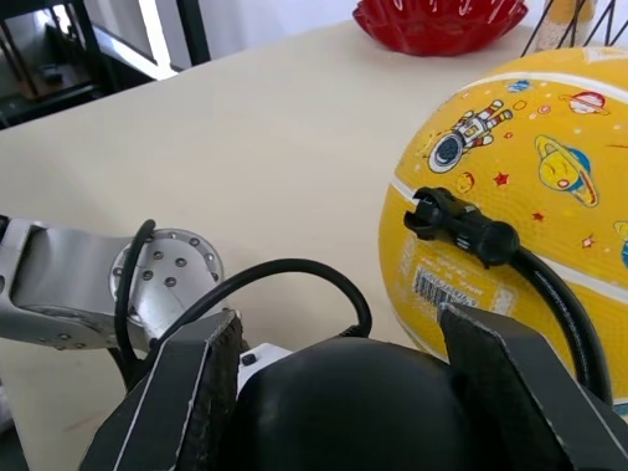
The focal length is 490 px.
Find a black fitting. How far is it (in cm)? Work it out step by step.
Pixel: (443, 216)
Opposite edges: (415, 206), (515, 250)
Span in the image = √((515 − 415)² + (250 − 206)²) = 109 px
Actual span ≈ 3.8 cm
Distance = focal length × actual span / span in the image = 490 × 3.8 / 109 = 17.1 cm
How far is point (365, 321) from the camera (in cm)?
19.2
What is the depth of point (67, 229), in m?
0.247
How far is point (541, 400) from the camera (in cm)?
6.2
